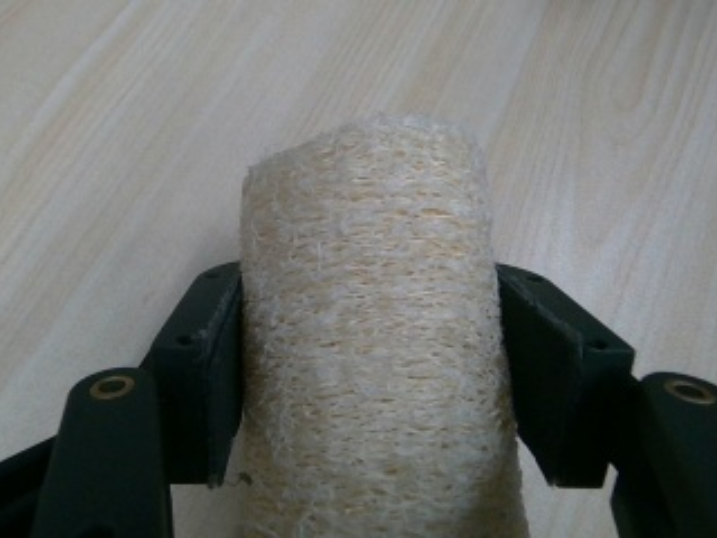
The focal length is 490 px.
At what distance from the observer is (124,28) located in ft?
0.488

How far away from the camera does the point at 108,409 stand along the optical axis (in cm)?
5.8

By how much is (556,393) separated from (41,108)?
5.98 inches

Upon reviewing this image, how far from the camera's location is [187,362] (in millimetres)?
64

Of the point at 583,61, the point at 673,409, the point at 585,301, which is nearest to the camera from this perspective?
the point at 673,409

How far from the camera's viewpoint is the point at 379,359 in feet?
0.205

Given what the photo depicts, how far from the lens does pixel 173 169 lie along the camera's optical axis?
0.443 ft

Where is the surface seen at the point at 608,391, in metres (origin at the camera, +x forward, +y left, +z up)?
(0.068, -0.034, -0.017)

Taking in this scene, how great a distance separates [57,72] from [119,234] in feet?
0.192

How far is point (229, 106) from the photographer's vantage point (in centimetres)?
14.5

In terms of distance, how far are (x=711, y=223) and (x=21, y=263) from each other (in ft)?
0.644

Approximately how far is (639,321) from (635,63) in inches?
3.55

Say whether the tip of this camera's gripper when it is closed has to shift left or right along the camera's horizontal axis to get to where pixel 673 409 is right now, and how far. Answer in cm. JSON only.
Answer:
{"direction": "right", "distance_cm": 3.7}

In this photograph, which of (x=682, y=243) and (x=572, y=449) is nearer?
(x=572, y=449)

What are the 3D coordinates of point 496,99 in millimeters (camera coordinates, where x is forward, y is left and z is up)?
(157, -43, 54)

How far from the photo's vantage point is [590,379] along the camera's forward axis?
6.7 centimetres

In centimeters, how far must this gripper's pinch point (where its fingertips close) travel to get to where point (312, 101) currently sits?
7.0

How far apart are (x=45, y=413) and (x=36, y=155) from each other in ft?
0.235

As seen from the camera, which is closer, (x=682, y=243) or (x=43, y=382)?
(x=43, y=382)

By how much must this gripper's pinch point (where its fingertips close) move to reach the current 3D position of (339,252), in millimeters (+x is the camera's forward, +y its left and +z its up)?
(-47, 4, 10)

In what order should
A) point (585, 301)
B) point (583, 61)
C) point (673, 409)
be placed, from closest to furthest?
point (673, 409) → point (585, 301) → point (583, 61)

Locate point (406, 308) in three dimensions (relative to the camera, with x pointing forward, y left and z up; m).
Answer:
(0.065, -0.006, -0.005)

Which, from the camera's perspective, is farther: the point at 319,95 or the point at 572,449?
the point at 319,95

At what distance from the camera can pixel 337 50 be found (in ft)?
0.513

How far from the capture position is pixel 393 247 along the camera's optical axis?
67 mm

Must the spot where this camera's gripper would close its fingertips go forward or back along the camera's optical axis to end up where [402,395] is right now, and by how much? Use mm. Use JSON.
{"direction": "back", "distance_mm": 53}
